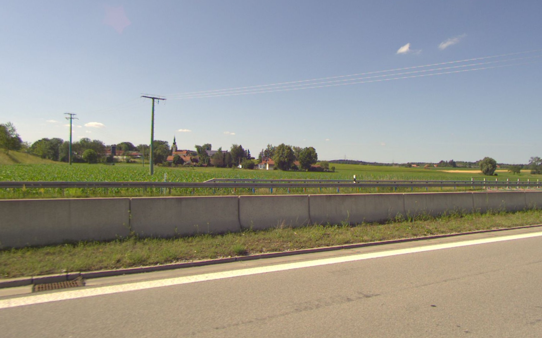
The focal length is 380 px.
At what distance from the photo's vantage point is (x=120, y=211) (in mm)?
7149

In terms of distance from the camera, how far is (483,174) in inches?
1563

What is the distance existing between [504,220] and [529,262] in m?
6.08

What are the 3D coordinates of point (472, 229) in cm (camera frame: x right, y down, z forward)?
(552, 160, 1063)

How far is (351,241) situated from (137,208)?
4.48 m

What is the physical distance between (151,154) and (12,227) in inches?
2157

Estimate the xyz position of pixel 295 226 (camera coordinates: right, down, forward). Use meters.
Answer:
(0.56, 1.26, 8.75)

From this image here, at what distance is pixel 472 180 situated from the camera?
3656 cm

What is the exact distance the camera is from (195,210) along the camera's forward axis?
7910 mm

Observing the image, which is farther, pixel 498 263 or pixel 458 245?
pixel 458 245

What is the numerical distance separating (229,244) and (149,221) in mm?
1730

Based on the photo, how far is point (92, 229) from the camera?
6.83 meters

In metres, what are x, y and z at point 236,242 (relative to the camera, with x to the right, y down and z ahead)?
(-0.64, 1.30, 7.02)

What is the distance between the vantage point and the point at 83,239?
6531mm

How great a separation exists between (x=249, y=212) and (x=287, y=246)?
154cm

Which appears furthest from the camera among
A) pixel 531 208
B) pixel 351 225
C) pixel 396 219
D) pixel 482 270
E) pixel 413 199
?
pixel 531 208

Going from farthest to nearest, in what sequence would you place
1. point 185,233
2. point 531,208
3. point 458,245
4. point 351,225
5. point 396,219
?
point 531,208
point 396,219
point 351,225
point 458,245
point 185,233

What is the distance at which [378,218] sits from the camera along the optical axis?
1051 centimetres

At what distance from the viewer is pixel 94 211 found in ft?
22.7

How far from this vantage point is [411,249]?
7.50 metres

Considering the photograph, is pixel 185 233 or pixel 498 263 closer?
pixel 498 263

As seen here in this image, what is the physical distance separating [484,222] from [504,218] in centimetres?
113
